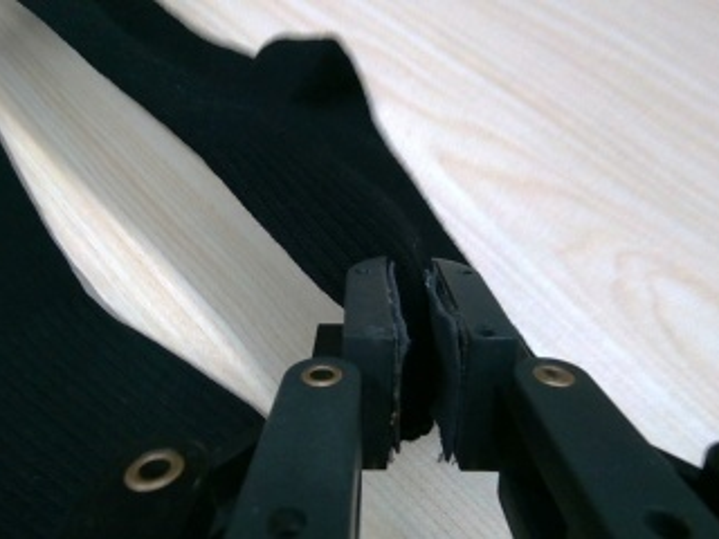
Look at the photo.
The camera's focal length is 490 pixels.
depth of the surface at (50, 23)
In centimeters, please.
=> The z-distance from the camera to the surface at (50, 23) is 20.5 cm.
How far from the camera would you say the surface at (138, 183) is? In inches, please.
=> Looking through the camera, the surface at (138, 183) is about 7.0 in away.
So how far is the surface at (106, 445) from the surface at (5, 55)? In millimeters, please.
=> Measured point to point, the surface at (106, 445) and the surface at (5, 55) are 183 mm apart.
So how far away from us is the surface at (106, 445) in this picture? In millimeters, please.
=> The surface at (106, 445) sits 110 mm from the camera.
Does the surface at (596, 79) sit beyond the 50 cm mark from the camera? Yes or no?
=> No.
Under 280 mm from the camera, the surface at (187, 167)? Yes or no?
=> Yes.
